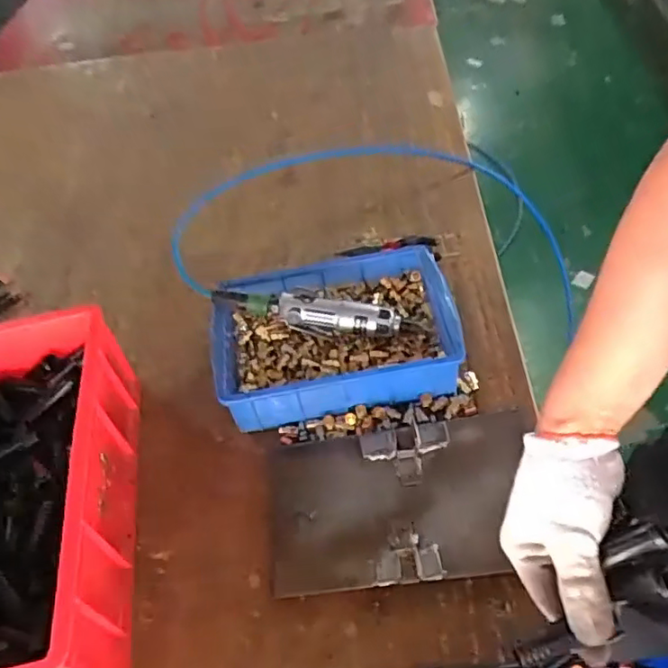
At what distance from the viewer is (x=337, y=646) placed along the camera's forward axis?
22.32 inches

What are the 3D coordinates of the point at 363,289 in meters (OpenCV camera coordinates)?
(0.039, -0.060, 0.802)

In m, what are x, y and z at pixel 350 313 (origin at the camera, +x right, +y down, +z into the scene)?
(0.021, -0.025, 0.733)

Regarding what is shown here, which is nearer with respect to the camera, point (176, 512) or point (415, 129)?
point (176, 512)

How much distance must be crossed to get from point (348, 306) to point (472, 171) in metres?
0.43

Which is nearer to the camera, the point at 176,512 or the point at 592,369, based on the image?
the point at 592,369

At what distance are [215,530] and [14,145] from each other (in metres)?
1.10

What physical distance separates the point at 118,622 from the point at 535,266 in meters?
1.68

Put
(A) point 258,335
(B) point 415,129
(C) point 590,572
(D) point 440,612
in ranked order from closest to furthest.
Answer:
(C) point 590,572
(D) point 440,612
(A) point 258,335
(B) point 415,129

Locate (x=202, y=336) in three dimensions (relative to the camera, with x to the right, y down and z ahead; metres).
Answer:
(-0.191, 0.003, 0.858)

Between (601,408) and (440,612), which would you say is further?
(440,612)

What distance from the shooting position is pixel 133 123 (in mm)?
1300

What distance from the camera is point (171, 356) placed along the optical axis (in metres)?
0.84

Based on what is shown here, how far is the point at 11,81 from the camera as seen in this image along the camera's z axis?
53.15 inches

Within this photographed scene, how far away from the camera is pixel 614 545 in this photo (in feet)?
1.31

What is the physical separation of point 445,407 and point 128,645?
422mm

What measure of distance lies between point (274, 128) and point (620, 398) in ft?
3.19

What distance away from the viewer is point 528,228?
6.253 feet

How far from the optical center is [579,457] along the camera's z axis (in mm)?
415

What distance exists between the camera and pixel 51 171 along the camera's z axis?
139.9 cm

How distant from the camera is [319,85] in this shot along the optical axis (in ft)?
4.15

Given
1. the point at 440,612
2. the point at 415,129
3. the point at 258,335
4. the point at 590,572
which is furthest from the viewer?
the point at 415,129

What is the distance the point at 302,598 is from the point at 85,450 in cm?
27.1
